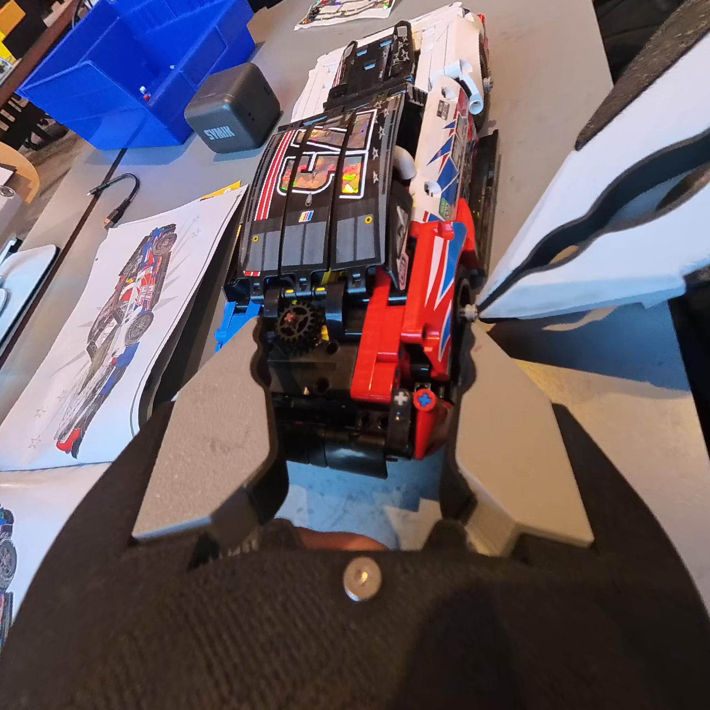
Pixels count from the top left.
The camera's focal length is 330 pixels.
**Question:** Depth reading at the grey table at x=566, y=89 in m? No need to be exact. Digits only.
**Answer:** 0.20

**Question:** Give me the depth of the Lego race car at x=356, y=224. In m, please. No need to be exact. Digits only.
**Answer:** 0.13

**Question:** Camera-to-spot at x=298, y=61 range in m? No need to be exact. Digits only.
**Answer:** 0.37

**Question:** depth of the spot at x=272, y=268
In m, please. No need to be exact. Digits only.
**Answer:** 0.14

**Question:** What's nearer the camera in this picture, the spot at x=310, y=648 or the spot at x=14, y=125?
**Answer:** spot at x=310, y=648

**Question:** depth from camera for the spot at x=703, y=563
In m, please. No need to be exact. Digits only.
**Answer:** 0.10

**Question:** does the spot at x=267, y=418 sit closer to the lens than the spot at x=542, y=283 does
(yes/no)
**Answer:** yes

